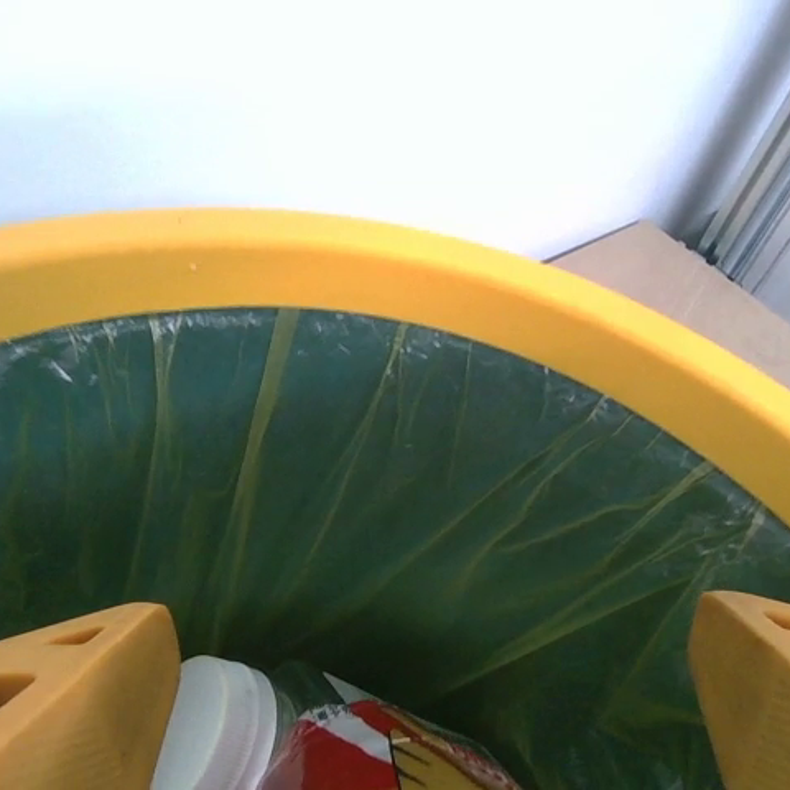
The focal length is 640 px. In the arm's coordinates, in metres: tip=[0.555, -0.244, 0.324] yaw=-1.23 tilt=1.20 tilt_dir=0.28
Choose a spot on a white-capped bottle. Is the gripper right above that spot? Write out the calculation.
White-capped bottle: at (226, 726)
Spot straight below the gripper: (369, 782)
Gap right in the picture: about -0.036 m
Gap up in the picture: about 0.005 m
Picture right, in the arm's axes = (cos(yaw), sin(yaw)) = (cos(-1.23), sin(-1.23)) = (0.334, -0.942)
Picture up, in the arm's axes = (-sin(yaw), cos(yaw)) = (0.942, 0.334)
Move = gap right * picture right + gap up * picture up = -0.036 * (0.334, -0.942) + 0.005 * (0.942, 0.334) = (-0.007, 0.036) m
Target = tip + move = (0.555, -0.244) + (-0.007, 0.036) = (0.548, -0.208) m
Length of the move = sqrt((-0.007)^2 + 0.036^2) = 0.037 m
Lined up (within 0.02 m)? 0.037 >= 0.02, so no
